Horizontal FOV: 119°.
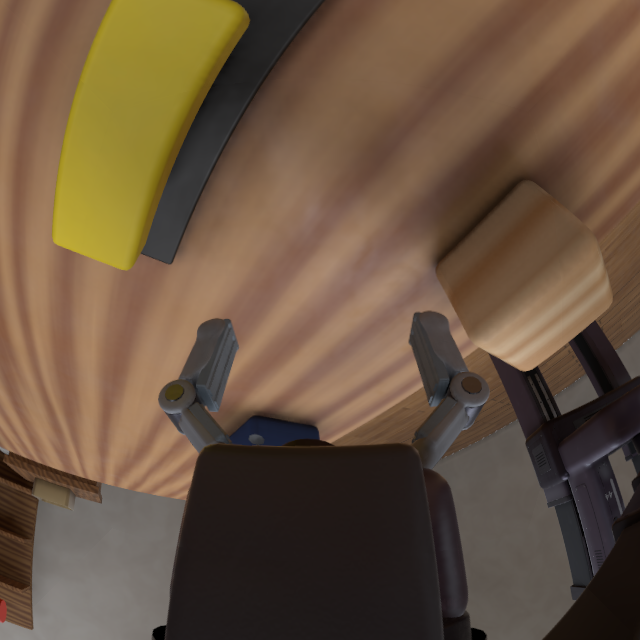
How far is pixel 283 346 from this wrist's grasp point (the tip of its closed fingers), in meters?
0.094

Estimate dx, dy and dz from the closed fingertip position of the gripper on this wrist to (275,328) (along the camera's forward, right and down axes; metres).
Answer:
(0.075, -0.029, 0.002)

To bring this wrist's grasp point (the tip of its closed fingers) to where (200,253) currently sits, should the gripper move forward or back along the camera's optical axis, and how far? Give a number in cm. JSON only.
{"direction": "forward", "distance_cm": 2.6}

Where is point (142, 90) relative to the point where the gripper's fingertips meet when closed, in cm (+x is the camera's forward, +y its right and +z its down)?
(-6.9, -4.4, -5.9)

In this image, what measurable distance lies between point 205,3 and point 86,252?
83 mm

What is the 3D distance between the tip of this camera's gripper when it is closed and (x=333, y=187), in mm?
64

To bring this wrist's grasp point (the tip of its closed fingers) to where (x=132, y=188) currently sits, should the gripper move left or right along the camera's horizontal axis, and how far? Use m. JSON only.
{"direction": "left", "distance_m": 0.053}

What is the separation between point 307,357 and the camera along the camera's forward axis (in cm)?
22.2

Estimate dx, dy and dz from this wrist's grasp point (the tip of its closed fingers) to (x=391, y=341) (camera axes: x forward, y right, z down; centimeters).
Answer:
(9.9, 5.1, 1.2)

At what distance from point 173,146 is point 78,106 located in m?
0.031

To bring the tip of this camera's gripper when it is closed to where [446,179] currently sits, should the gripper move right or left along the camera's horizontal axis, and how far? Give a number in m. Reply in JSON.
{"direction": "right", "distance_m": 0.060}

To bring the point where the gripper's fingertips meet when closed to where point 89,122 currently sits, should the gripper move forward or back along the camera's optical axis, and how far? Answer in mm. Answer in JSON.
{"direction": "back", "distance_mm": 68}

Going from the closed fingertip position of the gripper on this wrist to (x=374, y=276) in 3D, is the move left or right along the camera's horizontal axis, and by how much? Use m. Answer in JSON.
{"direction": "right", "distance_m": 0.030}

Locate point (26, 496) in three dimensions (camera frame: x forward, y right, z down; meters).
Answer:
(1.422, -2.465, 1.482)

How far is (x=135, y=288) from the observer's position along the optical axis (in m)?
0.156

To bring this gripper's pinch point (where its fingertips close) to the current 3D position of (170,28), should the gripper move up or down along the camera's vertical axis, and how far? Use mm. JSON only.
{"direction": "up", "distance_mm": 69}

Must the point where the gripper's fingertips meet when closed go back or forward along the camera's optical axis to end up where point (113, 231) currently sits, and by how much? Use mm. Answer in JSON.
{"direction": "back", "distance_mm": 42}

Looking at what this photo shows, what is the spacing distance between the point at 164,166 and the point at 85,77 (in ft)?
0.117

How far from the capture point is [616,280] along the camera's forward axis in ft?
4.273

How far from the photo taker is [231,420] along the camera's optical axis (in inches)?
11.47
